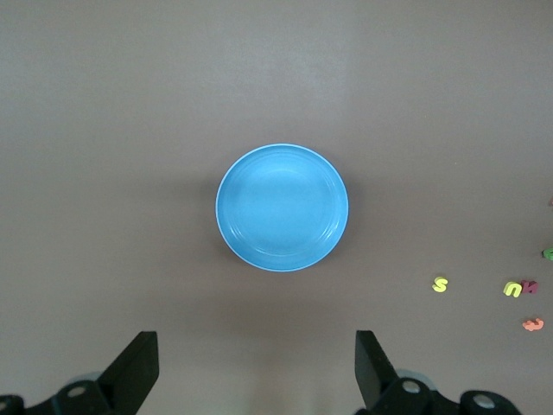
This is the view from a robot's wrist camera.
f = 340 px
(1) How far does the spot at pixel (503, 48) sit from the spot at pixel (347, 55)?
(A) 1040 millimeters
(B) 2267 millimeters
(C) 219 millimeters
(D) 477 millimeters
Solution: (C)
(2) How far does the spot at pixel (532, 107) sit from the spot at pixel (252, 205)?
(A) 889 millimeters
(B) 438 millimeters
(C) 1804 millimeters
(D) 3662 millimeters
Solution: (B)
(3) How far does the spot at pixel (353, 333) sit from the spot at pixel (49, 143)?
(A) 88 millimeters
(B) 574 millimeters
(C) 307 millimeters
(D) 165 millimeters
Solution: (B)
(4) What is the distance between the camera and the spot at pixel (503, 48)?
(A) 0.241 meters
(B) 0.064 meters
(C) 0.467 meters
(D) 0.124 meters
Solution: (C)
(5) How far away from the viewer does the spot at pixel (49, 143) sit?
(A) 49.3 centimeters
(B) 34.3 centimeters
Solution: (A)
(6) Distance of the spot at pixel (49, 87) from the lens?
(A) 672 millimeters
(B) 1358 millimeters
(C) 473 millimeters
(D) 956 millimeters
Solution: (C)
